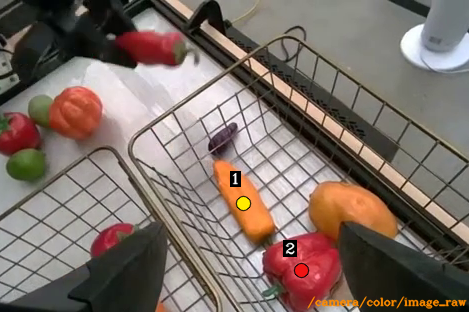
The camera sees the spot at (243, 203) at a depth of 0.379 metres.
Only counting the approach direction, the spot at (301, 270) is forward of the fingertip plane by 0.164 metres.
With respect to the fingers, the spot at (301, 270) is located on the right.
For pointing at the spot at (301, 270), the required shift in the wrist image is down.
